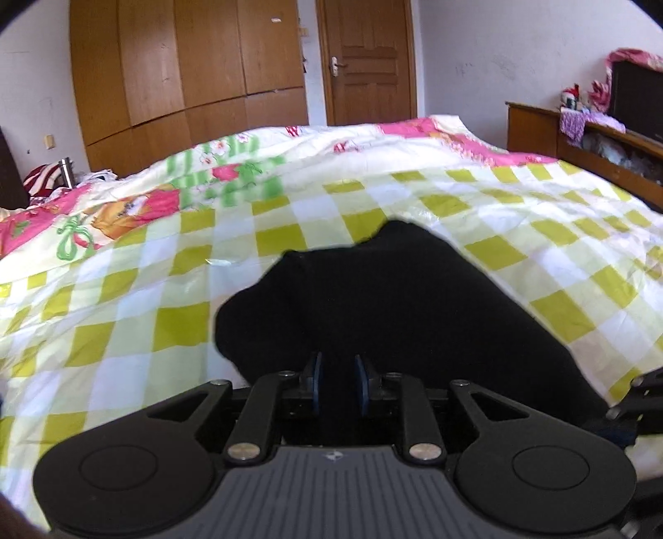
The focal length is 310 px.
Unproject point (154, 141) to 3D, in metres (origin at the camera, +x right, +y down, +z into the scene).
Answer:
(-1.243, -1.020, 1.696)

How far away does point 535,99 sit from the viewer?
53.93 inches

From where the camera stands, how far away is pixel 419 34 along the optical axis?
2135mm

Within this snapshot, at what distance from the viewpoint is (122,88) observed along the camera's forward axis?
4.547 ft

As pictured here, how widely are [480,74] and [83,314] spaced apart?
2.629 metres

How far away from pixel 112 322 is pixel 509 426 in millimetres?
338

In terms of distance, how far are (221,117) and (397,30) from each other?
1.869 m

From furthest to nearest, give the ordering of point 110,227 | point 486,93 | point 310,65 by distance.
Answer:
point 310,65 > point 486,93 > point 110,227

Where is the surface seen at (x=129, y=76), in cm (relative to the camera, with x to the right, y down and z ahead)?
(-137.0, -143.0, 135.2)

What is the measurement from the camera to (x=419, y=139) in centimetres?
58.9

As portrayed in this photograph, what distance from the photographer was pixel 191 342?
0.238 meters

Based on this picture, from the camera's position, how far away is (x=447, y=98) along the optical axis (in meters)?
2.225

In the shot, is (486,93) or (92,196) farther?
(486,93)

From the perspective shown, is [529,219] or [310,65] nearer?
[529,219]

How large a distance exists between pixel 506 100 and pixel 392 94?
1200mm

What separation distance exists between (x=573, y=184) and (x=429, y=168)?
1.160ft

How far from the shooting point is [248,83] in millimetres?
1690

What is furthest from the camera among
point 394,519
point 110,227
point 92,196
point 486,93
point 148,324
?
point 486,93

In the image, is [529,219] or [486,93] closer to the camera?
[529,219]

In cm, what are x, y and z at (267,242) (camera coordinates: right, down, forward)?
(-8.0, -5.6, 36.1)

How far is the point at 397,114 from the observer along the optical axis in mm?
2608

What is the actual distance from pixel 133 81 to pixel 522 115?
2346 millimetres

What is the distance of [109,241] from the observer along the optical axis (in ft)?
1.404
